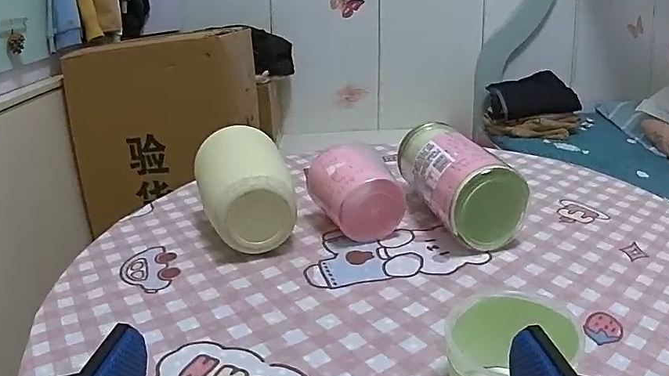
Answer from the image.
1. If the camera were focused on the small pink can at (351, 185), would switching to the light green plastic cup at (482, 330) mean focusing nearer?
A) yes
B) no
A
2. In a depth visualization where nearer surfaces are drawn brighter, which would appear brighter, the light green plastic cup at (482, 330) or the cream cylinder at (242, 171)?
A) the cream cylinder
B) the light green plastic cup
B
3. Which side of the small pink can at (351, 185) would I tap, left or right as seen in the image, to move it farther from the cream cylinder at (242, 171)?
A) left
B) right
A
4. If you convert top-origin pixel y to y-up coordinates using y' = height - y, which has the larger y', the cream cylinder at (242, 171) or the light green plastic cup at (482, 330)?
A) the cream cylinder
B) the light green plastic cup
A
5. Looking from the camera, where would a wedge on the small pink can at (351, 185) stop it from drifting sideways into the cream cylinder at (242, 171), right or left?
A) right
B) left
B
